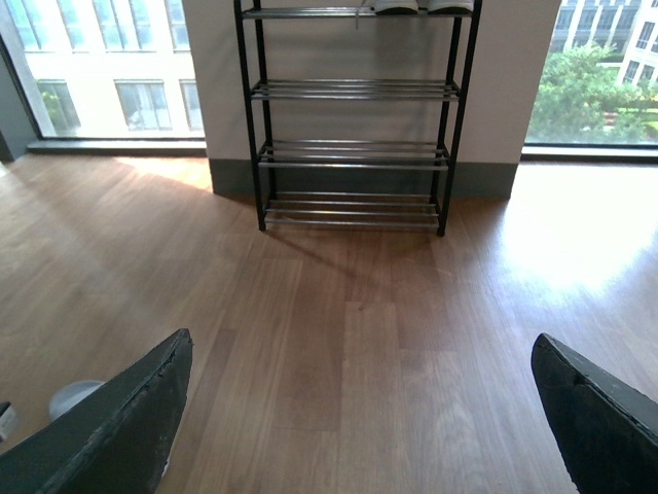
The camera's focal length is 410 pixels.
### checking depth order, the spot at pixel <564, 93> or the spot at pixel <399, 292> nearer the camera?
spot at pixel <399, 292>

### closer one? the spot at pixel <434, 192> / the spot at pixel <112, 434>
spot at pixel <112, 434>

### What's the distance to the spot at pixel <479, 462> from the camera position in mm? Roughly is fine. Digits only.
589

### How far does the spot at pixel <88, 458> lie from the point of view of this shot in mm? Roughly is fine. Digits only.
62

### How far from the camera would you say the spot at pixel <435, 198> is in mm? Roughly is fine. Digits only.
1270

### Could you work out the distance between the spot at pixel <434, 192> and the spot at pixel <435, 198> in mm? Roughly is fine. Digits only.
19

